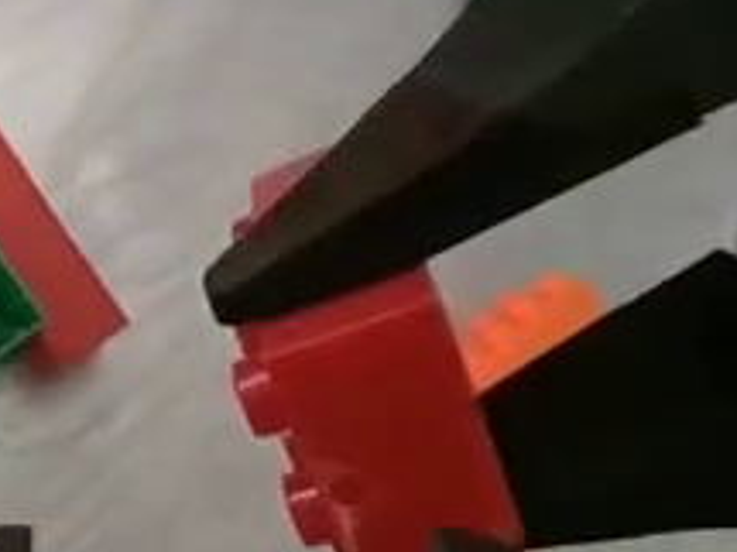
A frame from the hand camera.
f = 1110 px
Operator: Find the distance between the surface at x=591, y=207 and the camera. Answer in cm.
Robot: ~44.3cm
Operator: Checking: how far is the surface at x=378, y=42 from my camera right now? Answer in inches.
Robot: ~15.7in
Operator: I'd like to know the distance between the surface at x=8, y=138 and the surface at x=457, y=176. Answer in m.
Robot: ~0.203m
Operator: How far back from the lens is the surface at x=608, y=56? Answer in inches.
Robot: ~4.7in
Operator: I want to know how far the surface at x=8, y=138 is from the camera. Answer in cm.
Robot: ~29.4cm
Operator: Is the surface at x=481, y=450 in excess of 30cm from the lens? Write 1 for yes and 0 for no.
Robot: 0
